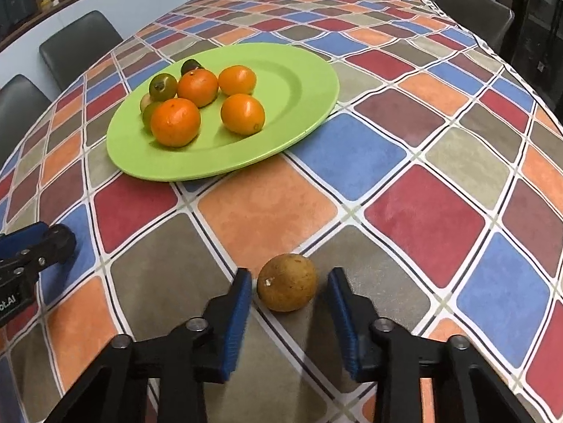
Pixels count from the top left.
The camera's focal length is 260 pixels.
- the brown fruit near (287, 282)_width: 2.7 cm
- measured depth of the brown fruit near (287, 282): 10.8 cm
